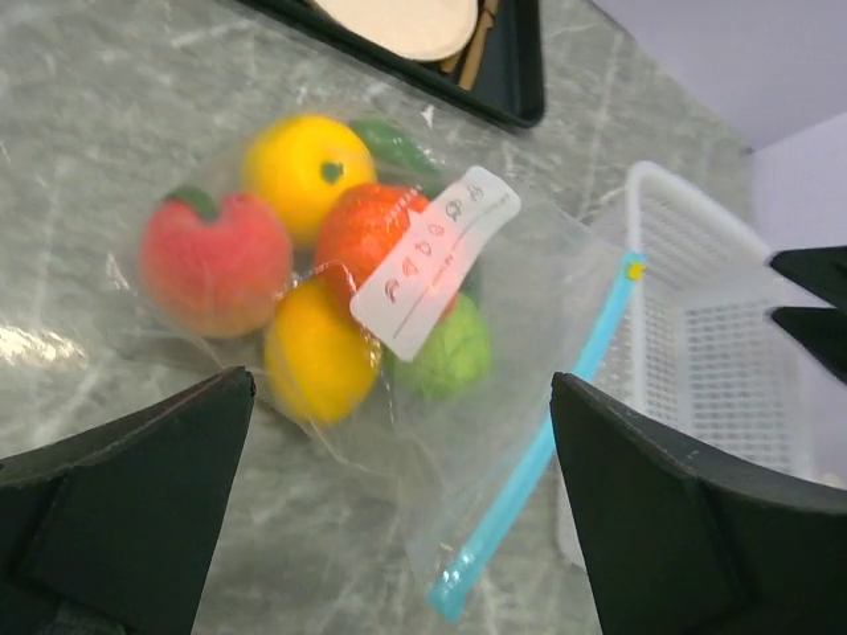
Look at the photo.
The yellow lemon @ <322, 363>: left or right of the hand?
left
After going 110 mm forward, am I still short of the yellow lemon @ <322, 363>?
no
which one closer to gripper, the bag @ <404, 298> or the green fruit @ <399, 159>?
bag
